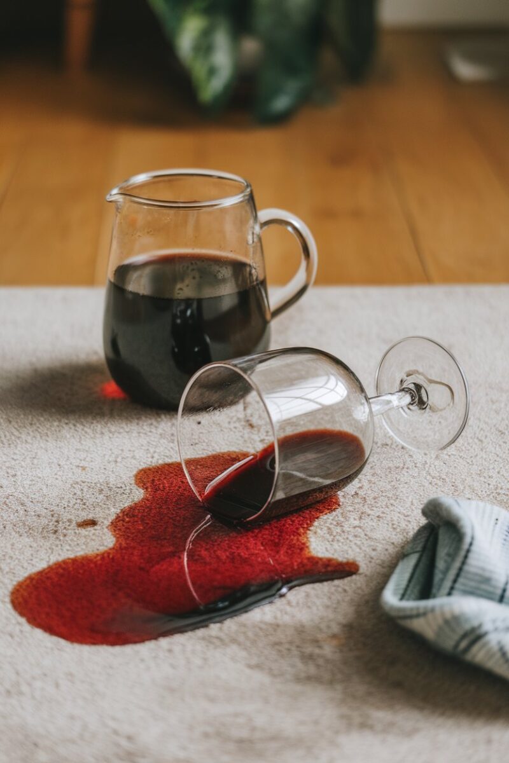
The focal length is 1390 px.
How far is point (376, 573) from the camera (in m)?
0.707
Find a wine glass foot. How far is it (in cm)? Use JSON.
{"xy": [425, 393], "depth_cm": 78.9}
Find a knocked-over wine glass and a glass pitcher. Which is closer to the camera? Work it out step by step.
Knocked-over wine glass: at (310, 423), depth ≈ 70.9 cm
Glass pitcher: at (188, 279), depth ≈ 81.3 cm
Depths: 70.9 < 81.3
Answer: knocked-over wine glass
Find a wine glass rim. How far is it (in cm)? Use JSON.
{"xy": [267, 411], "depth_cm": 69.4}
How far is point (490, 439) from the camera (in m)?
0.827
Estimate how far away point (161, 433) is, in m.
0.832
